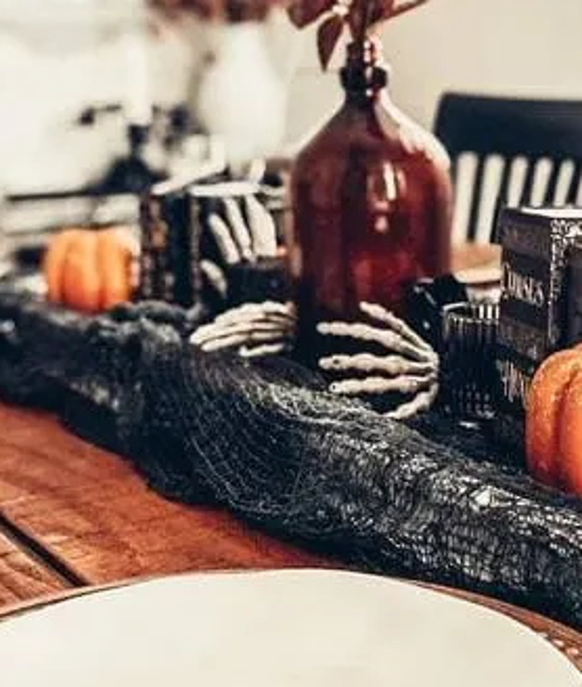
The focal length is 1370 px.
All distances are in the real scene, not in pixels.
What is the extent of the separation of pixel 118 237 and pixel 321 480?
58 centimetres

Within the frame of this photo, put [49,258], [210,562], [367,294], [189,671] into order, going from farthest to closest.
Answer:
[49,258] > [367,294] > [210,562] > [189,671]

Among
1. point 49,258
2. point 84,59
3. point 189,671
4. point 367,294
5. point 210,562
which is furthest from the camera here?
point 84,59

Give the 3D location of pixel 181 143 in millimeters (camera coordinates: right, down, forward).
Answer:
(-282, -512, 3486)

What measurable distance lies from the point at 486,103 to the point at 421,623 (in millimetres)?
1485

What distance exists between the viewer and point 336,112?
107cm

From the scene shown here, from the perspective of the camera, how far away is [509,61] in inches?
130

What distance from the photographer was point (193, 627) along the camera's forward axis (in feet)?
2.11

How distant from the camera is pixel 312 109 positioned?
1989mm

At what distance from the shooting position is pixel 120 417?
42.6 inches

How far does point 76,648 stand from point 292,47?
10.6 ft

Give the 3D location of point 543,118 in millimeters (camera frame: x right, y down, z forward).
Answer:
(355, -316, 1896)

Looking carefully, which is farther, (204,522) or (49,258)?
(49,258)

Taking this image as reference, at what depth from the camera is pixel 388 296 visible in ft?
3.47

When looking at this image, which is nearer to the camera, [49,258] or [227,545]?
[227,545]

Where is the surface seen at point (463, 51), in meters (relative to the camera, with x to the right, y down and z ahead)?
(0.44, -0.75, 3.45)

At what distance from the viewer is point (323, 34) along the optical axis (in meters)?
1.02

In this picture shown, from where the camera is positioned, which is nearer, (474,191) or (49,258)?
(49,258)

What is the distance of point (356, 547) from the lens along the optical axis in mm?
831

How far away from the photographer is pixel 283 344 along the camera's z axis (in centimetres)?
111

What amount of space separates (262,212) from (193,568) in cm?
49

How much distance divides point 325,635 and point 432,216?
501 mm

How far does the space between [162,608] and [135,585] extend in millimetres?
26
